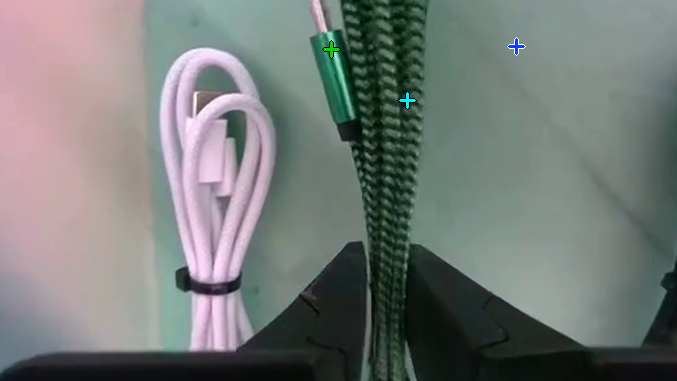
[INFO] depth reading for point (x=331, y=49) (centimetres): 9
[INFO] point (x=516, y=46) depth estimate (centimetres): 10
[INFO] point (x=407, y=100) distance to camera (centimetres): 9
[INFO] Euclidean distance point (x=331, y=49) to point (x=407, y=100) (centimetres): 2
